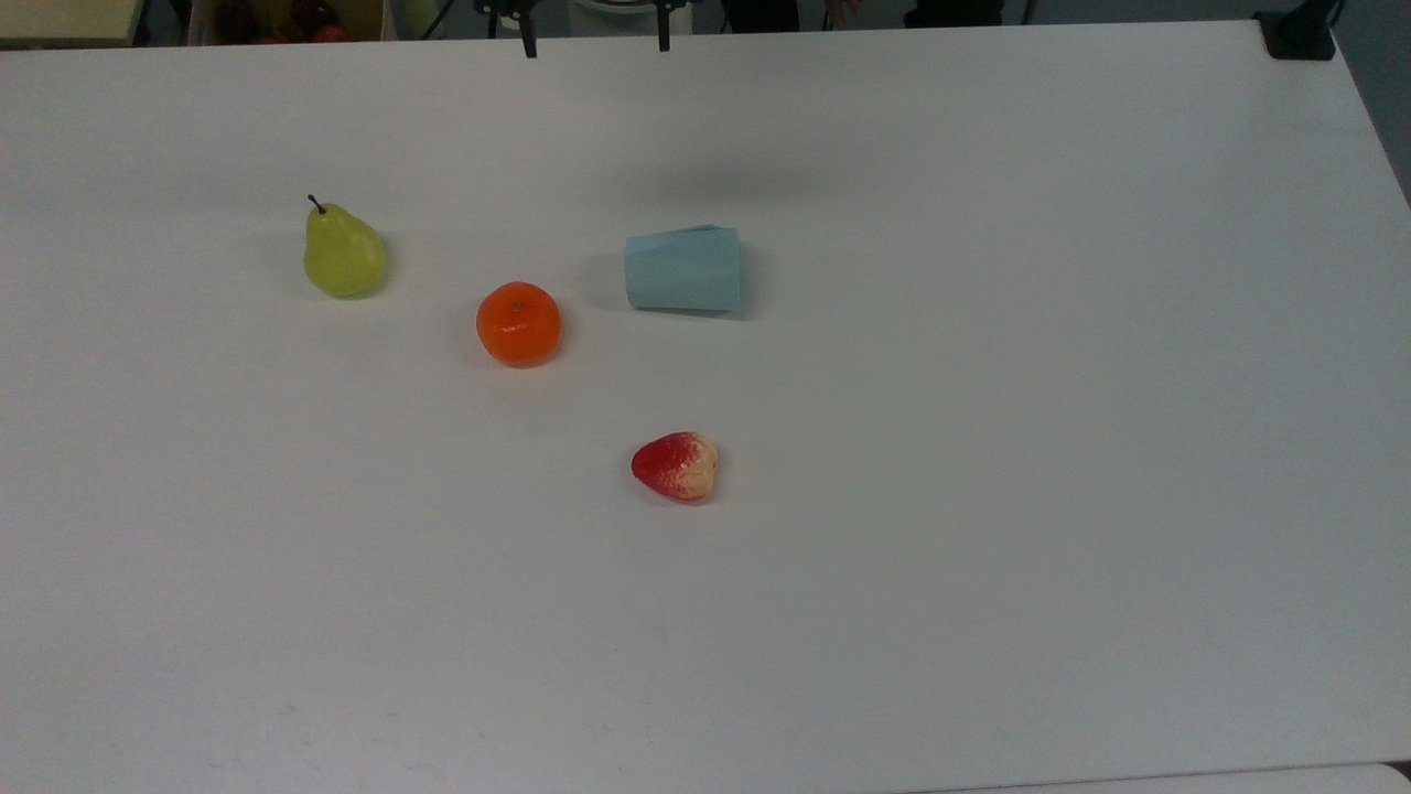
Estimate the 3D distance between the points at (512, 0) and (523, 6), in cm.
0.8
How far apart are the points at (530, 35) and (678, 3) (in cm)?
10.6
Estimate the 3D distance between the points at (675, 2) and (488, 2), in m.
0.12
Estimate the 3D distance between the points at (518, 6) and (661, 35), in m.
0.10
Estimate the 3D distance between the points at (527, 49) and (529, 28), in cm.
1.4
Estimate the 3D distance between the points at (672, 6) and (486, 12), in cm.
12.3
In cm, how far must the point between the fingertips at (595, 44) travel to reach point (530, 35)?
4.6
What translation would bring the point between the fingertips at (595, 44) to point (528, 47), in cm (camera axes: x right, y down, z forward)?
-4.5, 0.8, -1.6
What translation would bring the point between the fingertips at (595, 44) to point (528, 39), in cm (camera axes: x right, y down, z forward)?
-4.4, 0.3, -2.0
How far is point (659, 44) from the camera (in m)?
0.69
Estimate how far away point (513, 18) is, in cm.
65.4
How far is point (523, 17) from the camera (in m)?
0.66
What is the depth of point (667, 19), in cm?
67.0
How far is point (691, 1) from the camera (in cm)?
64.9
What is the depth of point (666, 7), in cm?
65.3
